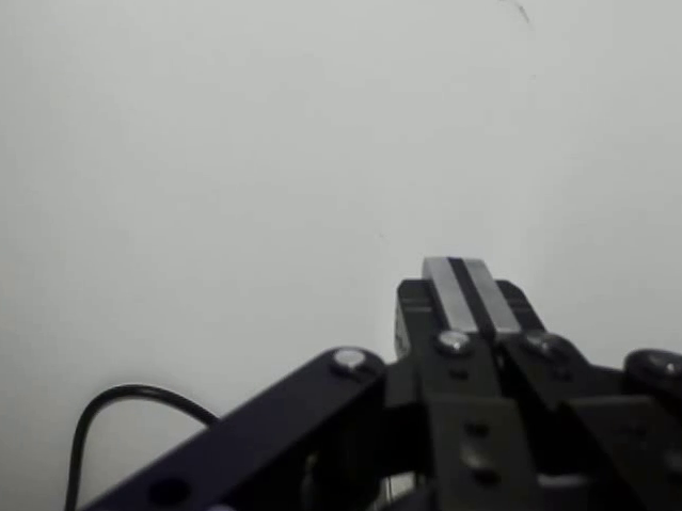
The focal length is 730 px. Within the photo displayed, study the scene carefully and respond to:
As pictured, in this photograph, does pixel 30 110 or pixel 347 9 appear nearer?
pixel 347 9

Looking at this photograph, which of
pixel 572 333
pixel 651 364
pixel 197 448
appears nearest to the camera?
pixel 197 448

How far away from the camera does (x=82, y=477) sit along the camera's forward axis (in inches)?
18.51

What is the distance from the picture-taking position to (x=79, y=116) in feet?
1.146

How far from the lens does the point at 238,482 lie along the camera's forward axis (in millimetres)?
92

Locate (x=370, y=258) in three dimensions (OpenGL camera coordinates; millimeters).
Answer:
(16, -1, -392)

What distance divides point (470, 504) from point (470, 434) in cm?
1.5

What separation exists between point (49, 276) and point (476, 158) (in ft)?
0.776

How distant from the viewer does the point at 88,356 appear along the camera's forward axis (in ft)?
1.384

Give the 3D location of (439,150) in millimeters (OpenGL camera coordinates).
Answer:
(49, 52, -362)

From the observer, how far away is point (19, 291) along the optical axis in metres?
0.399

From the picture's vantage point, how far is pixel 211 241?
0.386 m

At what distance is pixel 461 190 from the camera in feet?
1.224

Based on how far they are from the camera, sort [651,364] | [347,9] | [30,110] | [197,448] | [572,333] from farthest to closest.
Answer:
[572,333]
[30,110]
[347,9]
[651,364]
[197,448]

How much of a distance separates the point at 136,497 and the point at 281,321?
0.322 metres

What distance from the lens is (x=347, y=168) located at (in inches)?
14.39

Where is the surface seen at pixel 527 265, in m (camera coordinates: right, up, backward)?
(0.100, -0.005, -0.396)

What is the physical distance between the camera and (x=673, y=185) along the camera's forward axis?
1.227 feet

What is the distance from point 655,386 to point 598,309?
30.8 cm

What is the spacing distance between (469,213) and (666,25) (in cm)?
12.6

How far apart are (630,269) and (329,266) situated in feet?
0.528

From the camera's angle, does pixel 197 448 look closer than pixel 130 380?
Yes

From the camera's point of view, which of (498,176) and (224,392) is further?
(224,392)
